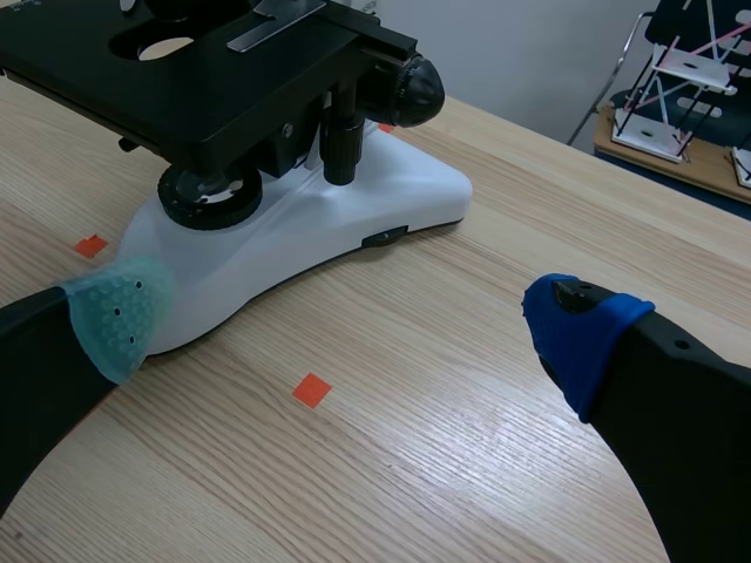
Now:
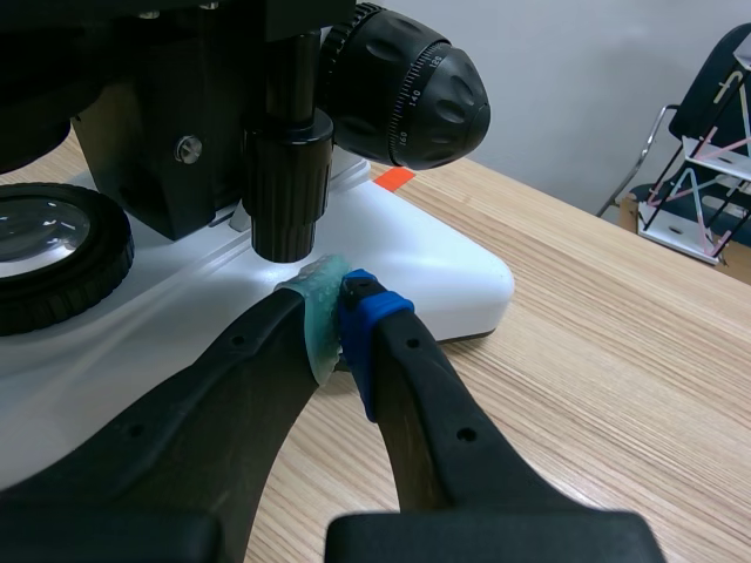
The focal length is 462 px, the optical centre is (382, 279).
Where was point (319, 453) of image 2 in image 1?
[362, 290]
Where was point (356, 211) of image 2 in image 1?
[372, 151]
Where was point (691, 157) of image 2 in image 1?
[657, 66]
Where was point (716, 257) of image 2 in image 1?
[679, 156]
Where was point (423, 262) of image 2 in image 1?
[414, 179]
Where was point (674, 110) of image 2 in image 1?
[649, 17]
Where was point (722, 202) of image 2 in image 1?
[692, 102]
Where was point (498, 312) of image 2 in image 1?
[463, 208]
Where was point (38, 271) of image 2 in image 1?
[229, 198]
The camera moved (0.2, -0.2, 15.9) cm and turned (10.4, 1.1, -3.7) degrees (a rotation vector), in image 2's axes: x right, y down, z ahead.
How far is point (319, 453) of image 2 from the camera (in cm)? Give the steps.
In image 1: (362, 290)
Lens distortion: small
Without the rotation = (362, 290) rotated by (-10.4, -1.1, 3.7) degrees = (349, 374)
Parallax in y = 374 − 453 = -79 px
Pixels from centre = 374 − 279 = 95 px
Depth = (focal length × move down − pixels from centre × move ahead) / parallax = (462 × (-0.2) − 95 × 15.9) / (-79) = (-92.4 − 1510.5) / (-79) = -1602.9 / (-79) = 20.3 cm
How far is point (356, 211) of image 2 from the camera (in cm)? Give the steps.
In image 1: (372, 151)
Lens distortion: small
Without the rotation = (372, 151) rotated by (-10.4, -1.1, 3.7) degrees = (369, 237)
Parallax in y = 237 − 211 = 26 px
Pixels from centre = 237 − 279 = -42 px
Depth = (focal length × move down − pixels from centre × move ahead) / parallax = (462 × (-0.2) − (-42) × 15.9) / 26 = (-92.4 − (-667.8)) / 26 = 575.4 / 26 = 22.1 cm
